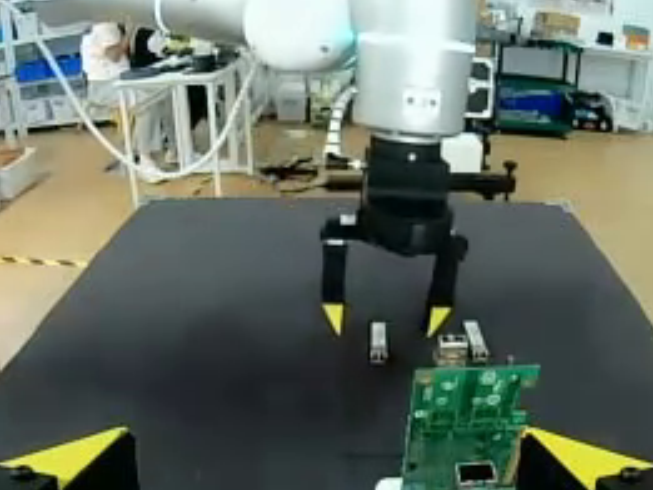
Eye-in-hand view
### Who is nearer to the camera, the point at (454, 408) or the point at (376, 123)?
The point at (454, 408)

### how far away is the point at (631, 356) from the point at (61, 341)
No need to be exact.
588 millimeters

### what is distance of the point at (61, 341) to the camera
No need to be exact.
502 millimeters

### What is the distance between the point at (454, 408) and the point at (511, 91), measured point to point? No need to be exact.
3823 millimeters

### How far is the point at (28, 181) from me, looking through this camera? No need to be exact.
3075 millimeters

